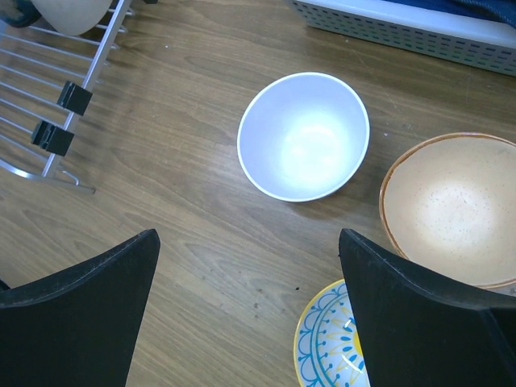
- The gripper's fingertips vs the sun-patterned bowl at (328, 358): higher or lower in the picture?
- The gripper's fingertips are higher in the picture.
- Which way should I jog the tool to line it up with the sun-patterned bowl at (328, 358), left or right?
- Right, I think.
